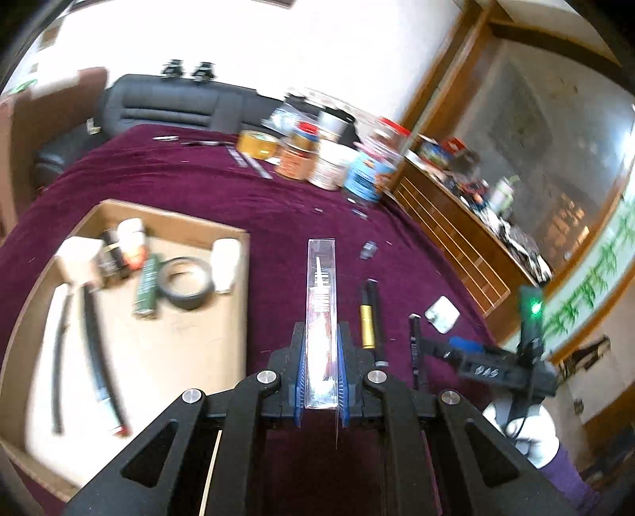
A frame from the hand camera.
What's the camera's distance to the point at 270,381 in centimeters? 7.3 centimetres
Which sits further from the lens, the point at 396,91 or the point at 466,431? the point at 396,91
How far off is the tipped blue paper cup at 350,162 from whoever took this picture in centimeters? not in this picture
